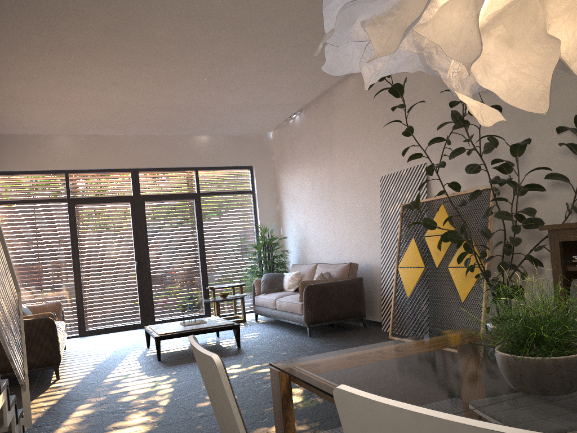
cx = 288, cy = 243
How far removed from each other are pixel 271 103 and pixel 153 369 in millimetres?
4302

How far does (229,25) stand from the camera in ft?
16.1

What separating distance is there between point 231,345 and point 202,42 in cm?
364

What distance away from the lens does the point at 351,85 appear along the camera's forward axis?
7.11m

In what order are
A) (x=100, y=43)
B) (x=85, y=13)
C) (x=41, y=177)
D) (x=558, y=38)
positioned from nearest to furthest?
(x=558, y=38), (x=85, y=13), (x=100, y=43), (x=41, y=177)

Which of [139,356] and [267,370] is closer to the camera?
[267,370]

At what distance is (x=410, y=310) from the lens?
5.96 metres

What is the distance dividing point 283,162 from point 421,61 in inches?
314

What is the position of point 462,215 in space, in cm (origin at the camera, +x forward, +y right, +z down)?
(512, 178, -30)

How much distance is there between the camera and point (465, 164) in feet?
17.0

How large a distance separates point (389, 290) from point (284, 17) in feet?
11.3

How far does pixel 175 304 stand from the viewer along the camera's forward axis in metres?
9.35

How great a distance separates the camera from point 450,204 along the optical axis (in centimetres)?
543

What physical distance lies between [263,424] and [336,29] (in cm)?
274

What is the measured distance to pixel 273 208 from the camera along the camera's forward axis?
32.8 feet

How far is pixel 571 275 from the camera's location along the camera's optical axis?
3.87 meters

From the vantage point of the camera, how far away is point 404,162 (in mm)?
6111

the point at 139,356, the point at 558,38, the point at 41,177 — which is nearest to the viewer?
the point at 558,38

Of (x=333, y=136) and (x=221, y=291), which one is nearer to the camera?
(x=333, y=136)

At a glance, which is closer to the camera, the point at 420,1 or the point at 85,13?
the point at 420,1

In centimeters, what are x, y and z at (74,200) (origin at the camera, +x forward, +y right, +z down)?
(872, -374, -75)

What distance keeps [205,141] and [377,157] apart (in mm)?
4090

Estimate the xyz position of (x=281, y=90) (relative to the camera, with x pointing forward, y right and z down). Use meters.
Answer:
(7.06, -0.10, -2.17)
